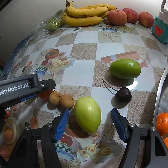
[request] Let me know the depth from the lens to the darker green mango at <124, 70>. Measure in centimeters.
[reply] 11.2 cm
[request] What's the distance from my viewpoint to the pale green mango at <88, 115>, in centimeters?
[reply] 9.4 cm
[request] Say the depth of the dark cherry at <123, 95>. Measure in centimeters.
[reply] 10.7 cm
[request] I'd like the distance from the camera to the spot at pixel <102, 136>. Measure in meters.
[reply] 0.106 m
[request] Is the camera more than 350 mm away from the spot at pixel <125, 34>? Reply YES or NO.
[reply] NO
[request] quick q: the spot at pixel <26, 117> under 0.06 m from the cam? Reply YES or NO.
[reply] NO
